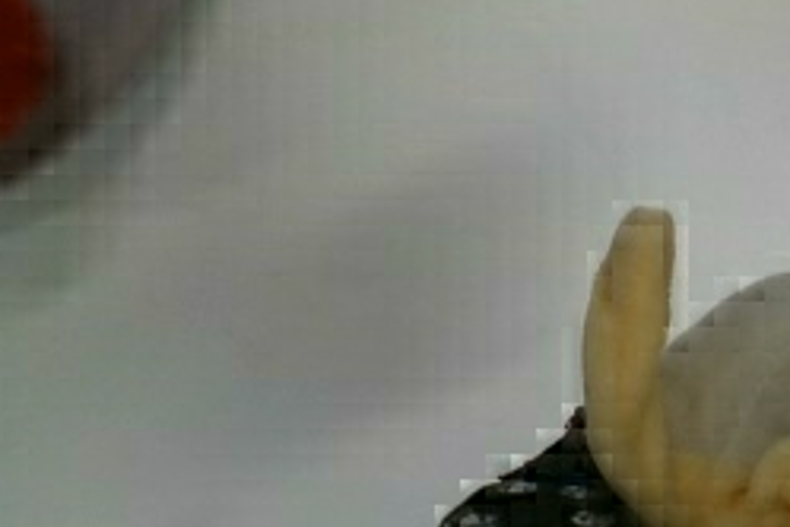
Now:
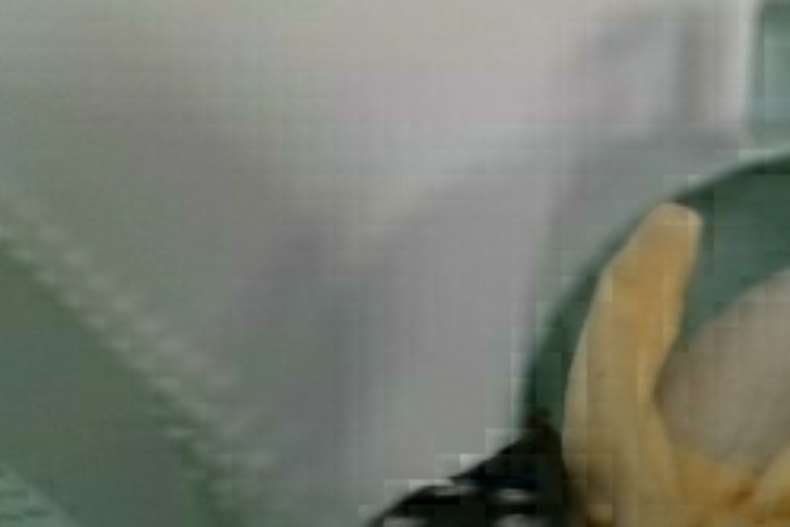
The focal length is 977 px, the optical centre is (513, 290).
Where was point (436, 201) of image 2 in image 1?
out of view
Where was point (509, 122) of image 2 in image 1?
out of view
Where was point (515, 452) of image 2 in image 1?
on the gripper
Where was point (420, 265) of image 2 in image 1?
out of view
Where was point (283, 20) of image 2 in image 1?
out of view
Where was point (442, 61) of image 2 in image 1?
out of view
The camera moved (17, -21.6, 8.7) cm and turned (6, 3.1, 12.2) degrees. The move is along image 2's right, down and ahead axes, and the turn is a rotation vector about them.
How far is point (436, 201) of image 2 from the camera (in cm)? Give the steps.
In image 1: out of view, so can't triangulate
Depth by eye ≈ 26.2 cm
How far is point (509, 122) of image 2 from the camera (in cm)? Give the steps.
In image 1: out of view, so can't triangulate
Depth by eye ≈ 26.4 cm
